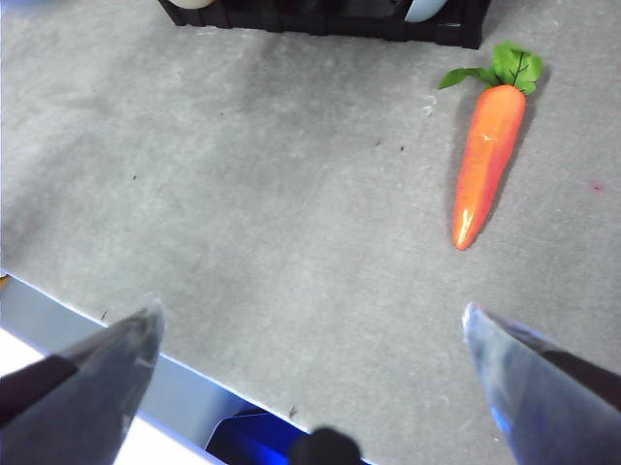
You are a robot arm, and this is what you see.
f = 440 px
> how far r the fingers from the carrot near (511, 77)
332 millimeters
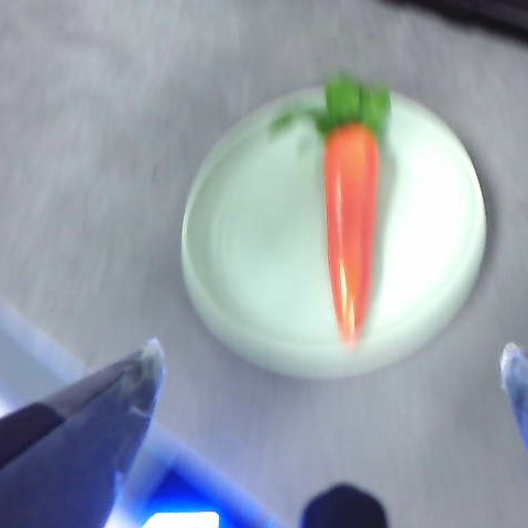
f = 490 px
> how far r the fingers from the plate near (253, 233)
234 millimeters
